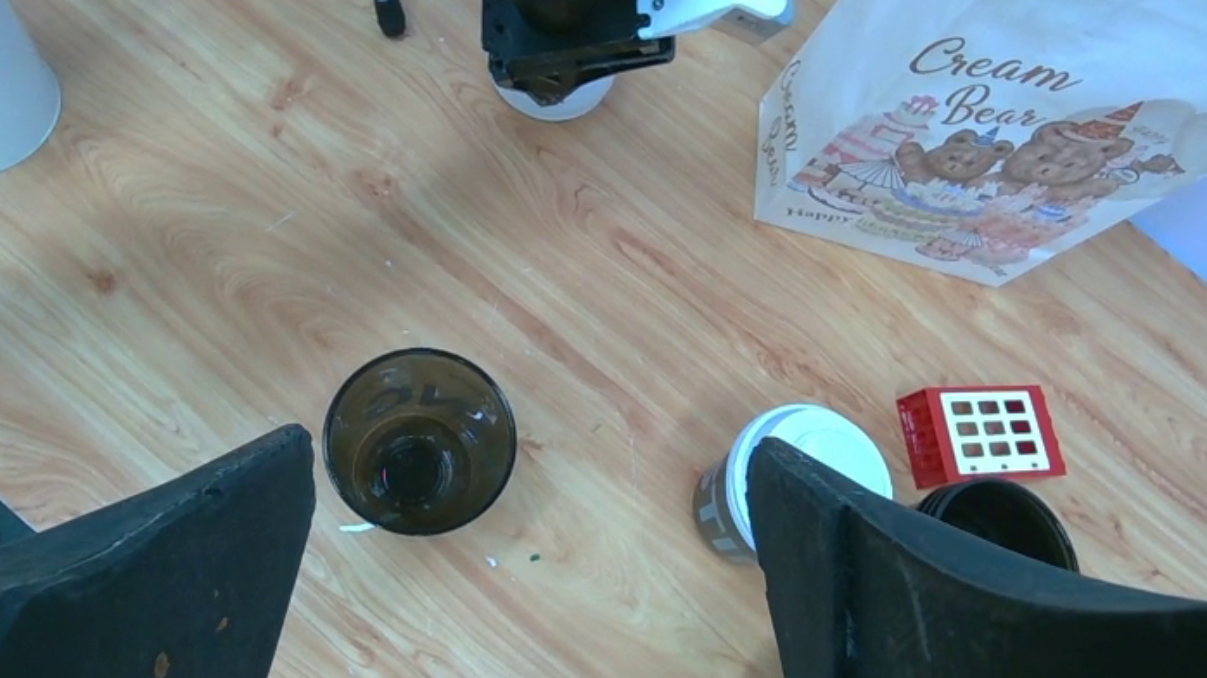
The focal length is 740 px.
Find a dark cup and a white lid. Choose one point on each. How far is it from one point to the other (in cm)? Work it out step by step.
Dark cup: at (995, 509), depth ≈ 40.0 cm
White lid: at (806, 426), depth ≈ 38.1 cm
Difference across the image ≈ 12.0 cm
Depth difference = 40.0 − 38.1 = 1.9 cm
Total distance = √(difference across the image² + depth difference²) = √(12.0² + 1.9²) = 12.1 cm
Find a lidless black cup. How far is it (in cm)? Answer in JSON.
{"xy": [421, 440], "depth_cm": 43.1}
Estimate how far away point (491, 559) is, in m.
0.424
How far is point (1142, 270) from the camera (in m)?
0.621
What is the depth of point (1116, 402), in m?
0.567
